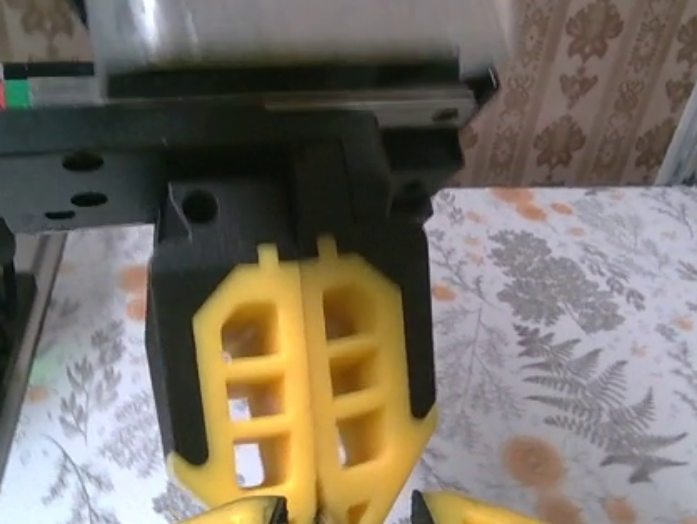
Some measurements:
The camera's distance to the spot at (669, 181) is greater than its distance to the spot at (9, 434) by 457 mm.
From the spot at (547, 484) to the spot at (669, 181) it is 590 mm.
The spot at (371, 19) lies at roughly 67 mm from the camera.
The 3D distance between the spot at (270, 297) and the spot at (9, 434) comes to 356 mm.
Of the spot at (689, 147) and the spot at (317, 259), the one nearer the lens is the spot at (317, 259).
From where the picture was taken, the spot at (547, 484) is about 402 mm away.
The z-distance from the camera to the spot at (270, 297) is 113 mm.
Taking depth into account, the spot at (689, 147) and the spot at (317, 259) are 840 mm apart.
